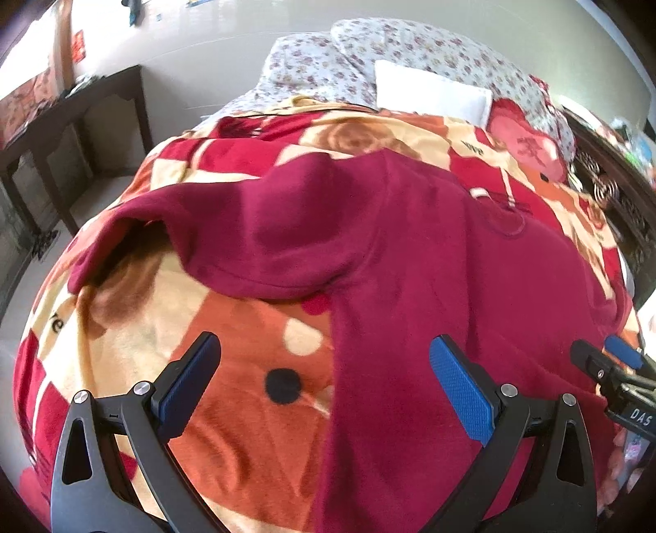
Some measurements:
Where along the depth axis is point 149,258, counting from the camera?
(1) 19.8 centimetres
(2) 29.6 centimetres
(1)
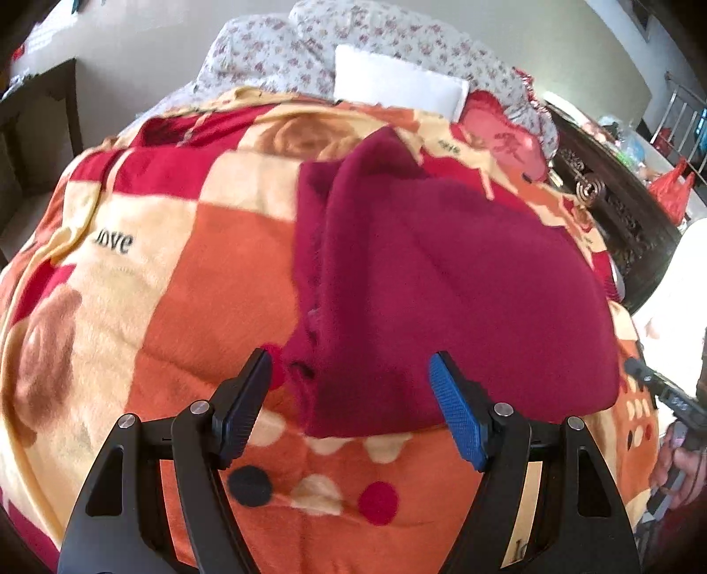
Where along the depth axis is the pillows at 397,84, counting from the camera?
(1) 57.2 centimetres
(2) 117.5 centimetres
(1)
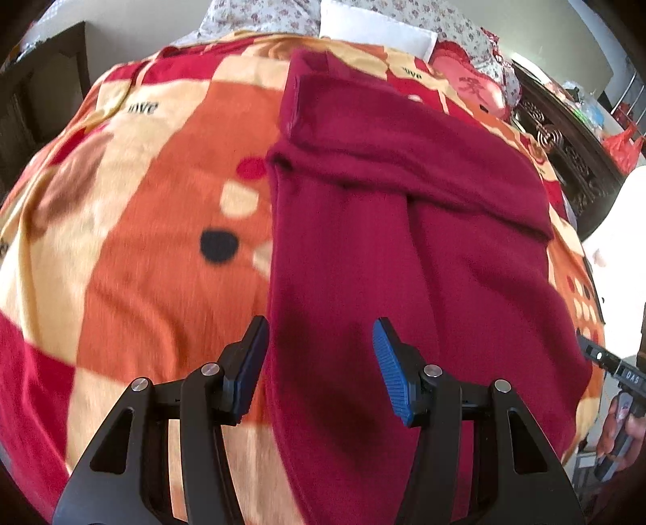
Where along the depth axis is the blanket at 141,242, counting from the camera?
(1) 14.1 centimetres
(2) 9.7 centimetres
(1)
